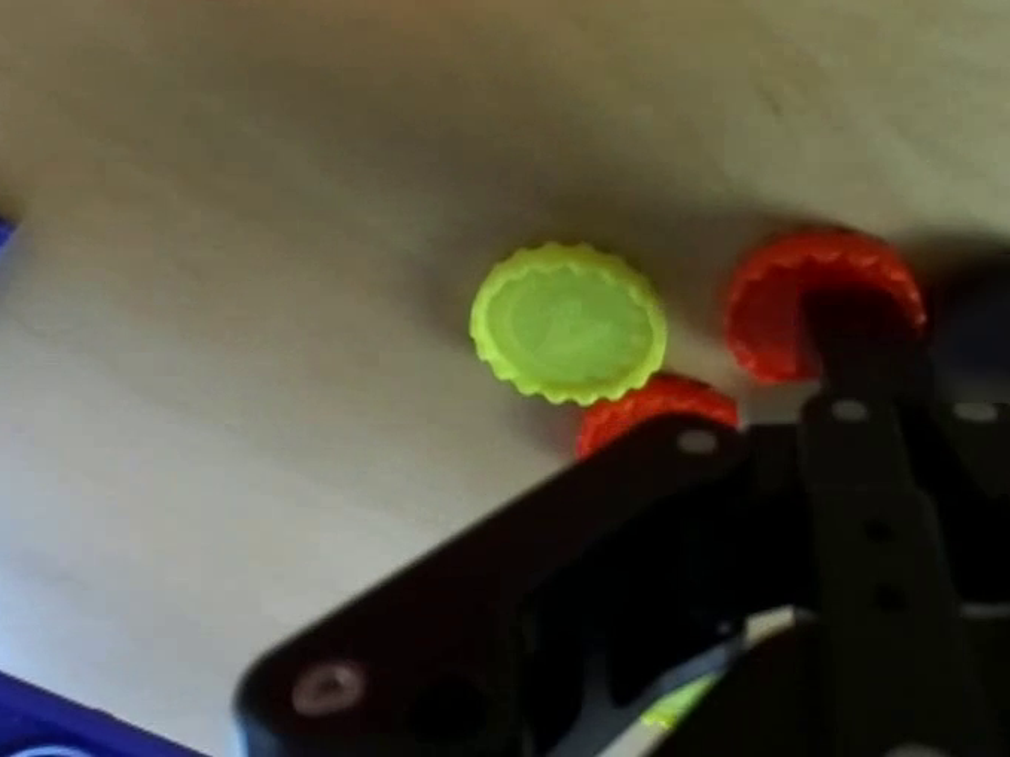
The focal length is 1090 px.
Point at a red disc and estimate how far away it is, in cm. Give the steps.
Position in the image: (670, 390)
Endpoints: (580, 424), (722, 395)
Apparent size = sqrt((722 - 580)^2 + (424 - 395)^2) = 145 px
True size ≈ 2.5 cm
Depth = focal length * true size / apparent size = 1090 * 2.5 / 145 = 18.8 cm
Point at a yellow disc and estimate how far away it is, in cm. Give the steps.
Position in the image: (564, 320)
Endpoints: (470, 319), (665, 330)
Apparent size = sqrt((665 - 470)^2 + (330 - 319)^2) = 195 px
True size ≈ 3.2 cm
Depth = focal length * true size / apparent size = 1090 * 3.2 / 195 = 17.9 cm
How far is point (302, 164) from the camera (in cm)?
16.6
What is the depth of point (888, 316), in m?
0.157
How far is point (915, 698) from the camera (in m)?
0.075
